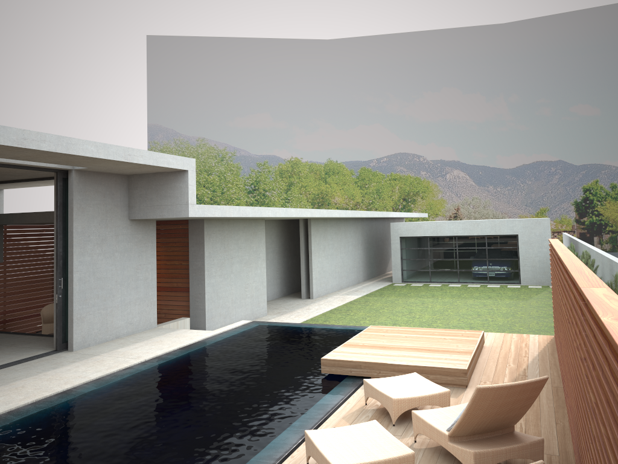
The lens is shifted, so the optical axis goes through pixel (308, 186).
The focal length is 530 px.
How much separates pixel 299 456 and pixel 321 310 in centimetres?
1211

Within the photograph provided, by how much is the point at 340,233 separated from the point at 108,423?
684 inches

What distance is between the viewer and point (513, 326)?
537 inches

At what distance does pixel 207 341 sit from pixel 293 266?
1176 centimetres

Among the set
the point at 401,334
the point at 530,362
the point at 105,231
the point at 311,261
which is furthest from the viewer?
the point at 311,261

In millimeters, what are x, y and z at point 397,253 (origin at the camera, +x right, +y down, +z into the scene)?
(4091, 3063, 24679)

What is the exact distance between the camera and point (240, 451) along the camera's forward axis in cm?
512

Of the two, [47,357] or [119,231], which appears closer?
[47,357]

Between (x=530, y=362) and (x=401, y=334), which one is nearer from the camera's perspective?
(x=530, y=362)

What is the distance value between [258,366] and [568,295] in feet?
16.7

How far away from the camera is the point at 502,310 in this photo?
52.9ft

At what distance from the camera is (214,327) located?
44.9ft

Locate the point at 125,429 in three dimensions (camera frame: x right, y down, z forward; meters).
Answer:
(-1.98, 2.62, 5.75)

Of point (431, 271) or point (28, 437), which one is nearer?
point (28, 437)

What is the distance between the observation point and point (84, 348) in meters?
9.76

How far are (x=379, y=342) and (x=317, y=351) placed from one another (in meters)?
1.15

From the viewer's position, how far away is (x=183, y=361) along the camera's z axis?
860cm

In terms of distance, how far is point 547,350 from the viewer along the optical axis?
861 cm

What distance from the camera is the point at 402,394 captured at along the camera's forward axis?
575cm

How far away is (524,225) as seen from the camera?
22.6 m

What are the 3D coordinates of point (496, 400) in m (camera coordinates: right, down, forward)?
(1.53, 1.74, 4.35)

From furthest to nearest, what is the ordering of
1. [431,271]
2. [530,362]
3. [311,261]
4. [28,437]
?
1. [431,271]
2. [311,261]
3. [530,362]
4. [28,437]

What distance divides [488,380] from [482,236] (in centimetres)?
1712
